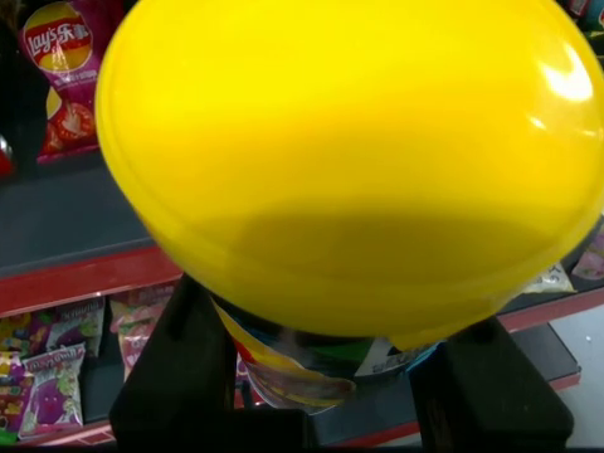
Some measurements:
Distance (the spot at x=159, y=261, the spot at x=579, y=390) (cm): 131.9
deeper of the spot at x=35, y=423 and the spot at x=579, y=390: spot at x=579, y=390
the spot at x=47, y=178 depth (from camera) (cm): 47.5
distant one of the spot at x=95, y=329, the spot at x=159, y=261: spot at x=95, y=329
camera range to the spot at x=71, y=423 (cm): 65.5
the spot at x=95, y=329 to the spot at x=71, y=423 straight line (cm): 17.2
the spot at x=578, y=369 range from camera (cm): 112.5
